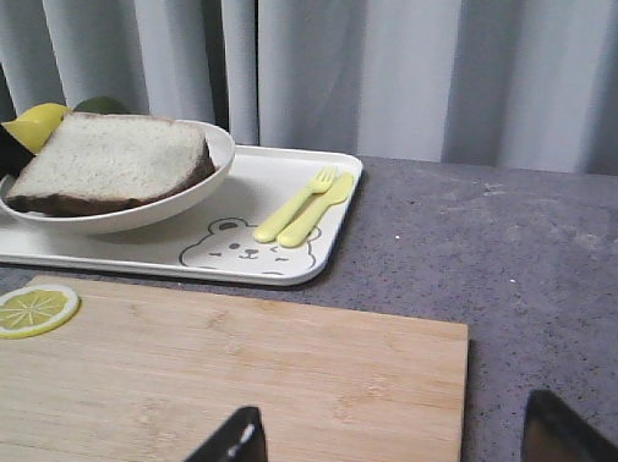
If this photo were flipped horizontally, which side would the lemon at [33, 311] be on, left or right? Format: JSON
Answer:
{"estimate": "right"}
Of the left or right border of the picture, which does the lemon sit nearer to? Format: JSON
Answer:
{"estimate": "left"}
